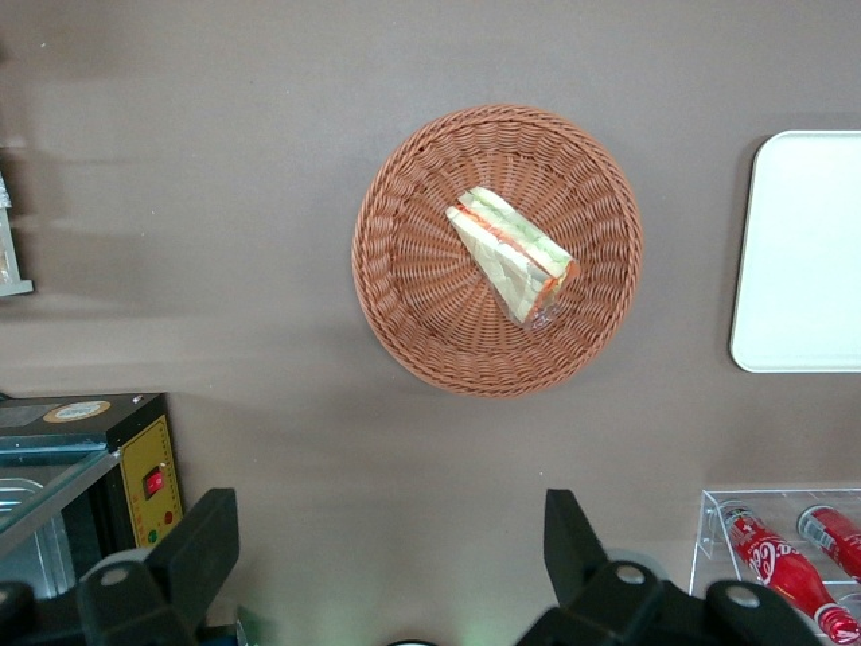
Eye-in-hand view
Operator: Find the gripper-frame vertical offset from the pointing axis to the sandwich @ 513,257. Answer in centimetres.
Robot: Go 6.5 centimetres up.
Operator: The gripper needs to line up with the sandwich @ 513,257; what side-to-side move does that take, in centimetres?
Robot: It comes to 8.5 centimetres to the right.
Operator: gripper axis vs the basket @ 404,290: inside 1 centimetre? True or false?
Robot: false
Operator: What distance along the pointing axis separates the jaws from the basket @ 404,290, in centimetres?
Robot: Roughly 42.1 centimetres.
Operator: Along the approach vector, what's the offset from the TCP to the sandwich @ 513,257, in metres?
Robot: 0.323 metres ahead.
